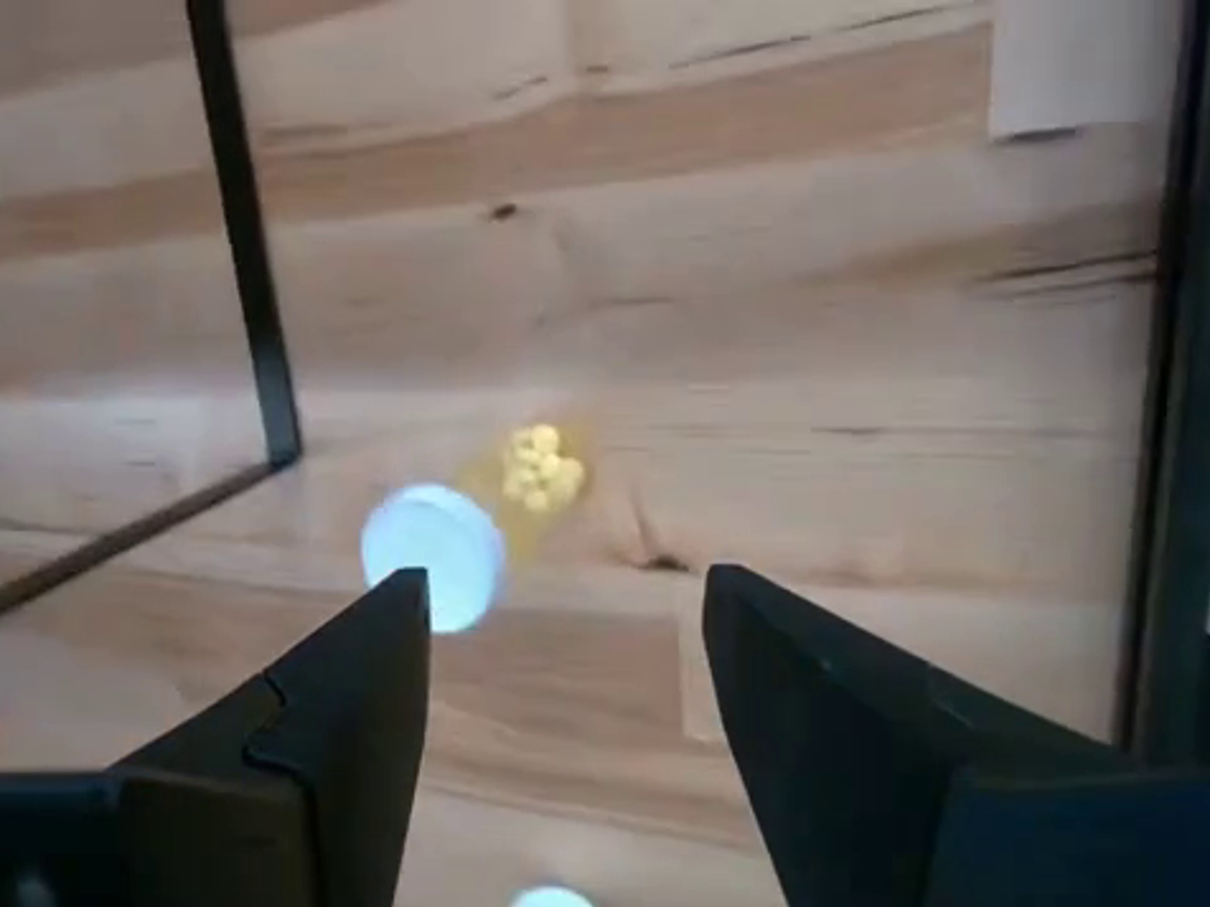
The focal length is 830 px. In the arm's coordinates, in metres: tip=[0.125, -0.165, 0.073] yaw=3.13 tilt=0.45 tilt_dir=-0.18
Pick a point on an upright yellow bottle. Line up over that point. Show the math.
Upright yellow bottle: at (481, 519)
Going straight down, the gripper lands at: (718, 444)
Gap right in the image: about -0.028 m
Gap up in the image: about -0.002 m
Image right, in the arm's axes = (cos(yaw), sin(yaw)) = (cos(3.13), sin(3.13)) = (-1.000, 0.012)
Image up, in the arm's axes = (-sin(yaw), cos(yaw)) = (-0.012, -1.000)
Move = gap right * image right + gap up * image up = -0.028 * (-1.000, 0.012) + (-0.002) * (-0.012, -1.000) = (0.028, 0.002) m
Target = tip + move = (0.125, -0.165) + (0.028, 0.002) = (0.153, -0.163) m
Length of the move = sqrt(0.028^2 + 0.002^2) = 0.028 m
Lined up already (within 0.02 m)? 0.028 >= 0.02, so no
